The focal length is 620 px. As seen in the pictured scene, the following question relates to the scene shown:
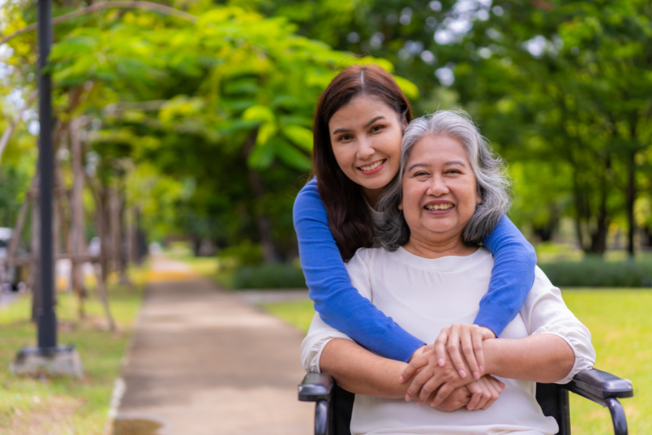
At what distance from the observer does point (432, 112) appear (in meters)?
2.55

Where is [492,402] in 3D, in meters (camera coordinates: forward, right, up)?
(2.01, 0.54, -0.60)

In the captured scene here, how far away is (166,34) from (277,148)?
1.34 m

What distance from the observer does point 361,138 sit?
7.42ft

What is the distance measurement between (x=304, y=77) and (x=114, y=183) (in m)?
15.7

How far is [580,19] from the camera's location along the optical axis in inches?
417

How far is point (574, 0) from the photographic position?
36.3 ft

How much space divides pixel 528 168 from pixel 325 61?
1946cm

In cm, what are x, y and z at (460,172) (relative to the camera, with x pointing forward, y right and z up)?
(216, 47, 16)

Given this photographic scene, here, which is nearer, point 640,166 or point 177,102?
point 177,102

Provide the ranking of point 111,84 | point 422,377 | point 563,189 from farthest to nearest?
1. point 563,189
2. point 111,84
3. point 422,377

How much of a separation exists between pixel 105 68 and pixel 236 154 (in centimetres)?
1130

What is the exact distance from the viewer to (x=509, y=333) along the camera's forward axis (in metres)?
2.13

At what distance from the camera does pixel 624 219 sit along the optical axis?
2342 cm

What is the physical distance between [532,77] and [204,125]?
25.4 feet

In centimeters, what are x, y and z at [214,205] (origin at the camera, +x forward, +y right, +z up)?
(1736, -310, 33)

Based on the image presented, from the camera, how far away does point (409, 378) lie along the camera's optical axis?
6.45ft

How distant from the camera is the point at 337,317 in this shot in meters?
2.11

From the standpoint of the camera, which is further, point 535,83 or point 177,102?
point 535,83

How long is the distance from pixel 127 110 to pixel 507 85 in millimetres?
8638

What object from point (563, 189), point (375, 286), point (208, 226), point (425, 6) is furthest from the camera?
point (208, 226)

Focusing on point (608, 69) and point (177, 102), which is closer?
point (177, 102)

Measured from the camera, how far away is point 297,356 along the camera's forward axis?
23.8ft
